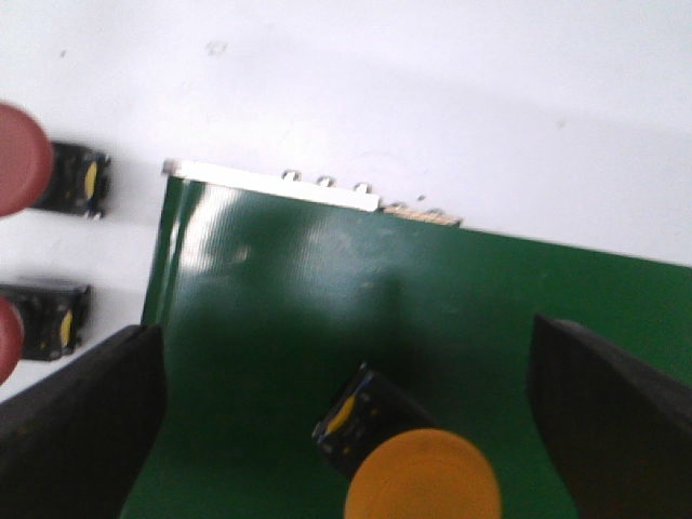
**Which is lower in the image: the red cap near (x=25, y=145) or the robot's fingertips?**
The robot's fingertips

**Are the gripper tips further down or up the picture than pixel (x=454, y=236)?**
Down

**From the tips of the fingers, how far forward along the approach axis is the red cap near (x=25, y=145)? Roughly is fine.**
Approximately 3 in

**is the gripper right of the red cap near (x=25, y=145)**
Yes

